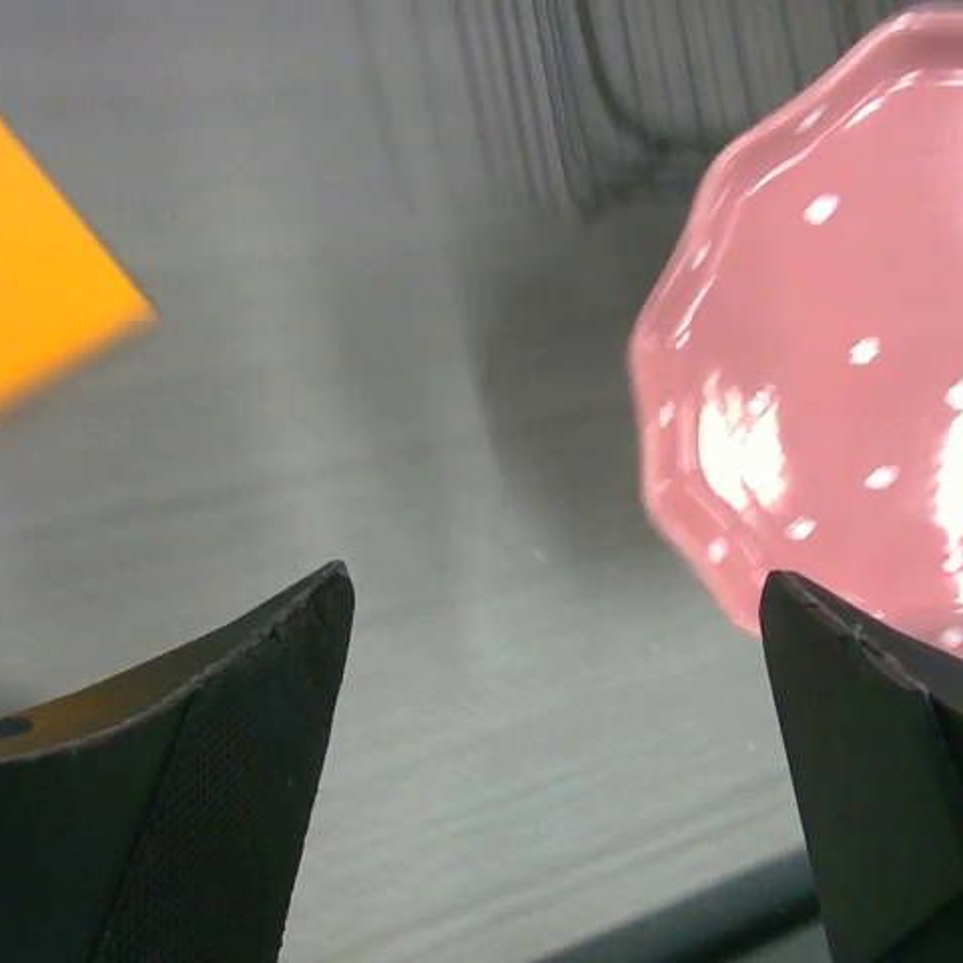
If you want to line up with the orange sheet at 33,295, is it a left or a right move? Left.
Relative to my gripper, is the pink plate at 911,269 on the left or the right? Right.
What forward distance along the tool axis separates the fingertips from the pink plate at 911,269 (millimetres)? 113mm.
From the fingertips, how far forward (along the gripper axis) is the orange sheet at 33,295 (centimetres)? 15.5cm.
